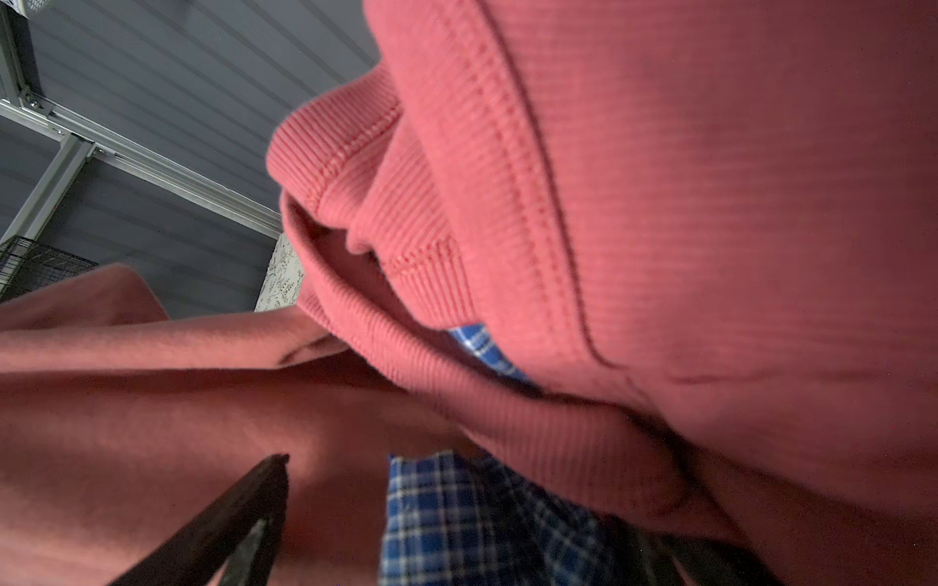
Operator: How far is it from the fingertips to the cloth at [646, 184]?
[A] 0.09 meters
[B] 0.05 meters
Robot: A
